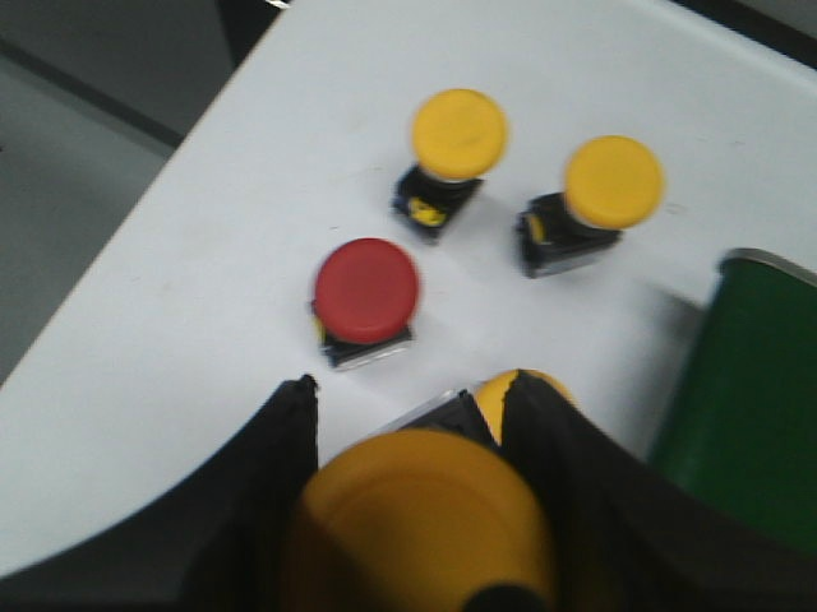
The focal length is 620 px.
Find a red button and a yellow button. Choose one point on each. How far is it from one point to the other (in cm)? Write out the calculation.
Red button: pixel (367, 283), depth ≈ 21.6 cm
Yellow button: pixel (461, 128), depth ≈ 23.6 cm
Offset across the image ≈ 6.8 cm
Depth offset = 23.6 - 21.6 = 2.0 cm
Total distance = √(offset across the image² + depth offset²) = √(6.8² + 2.0²) = 7.1 cm
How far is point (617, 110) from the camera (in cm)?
33.1
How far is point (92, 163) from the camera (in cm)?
108.4
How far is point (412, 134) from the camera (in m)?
0.236
